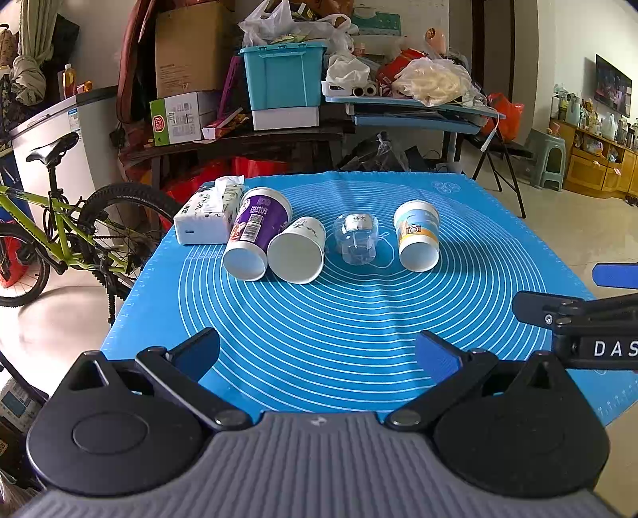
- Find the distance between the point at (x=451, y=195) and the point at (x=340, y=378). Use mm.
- 489 millimetres
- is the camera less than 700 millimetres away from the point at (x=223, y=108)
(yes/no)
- no
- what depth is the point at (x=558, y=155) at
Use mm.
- 1782 millimetres
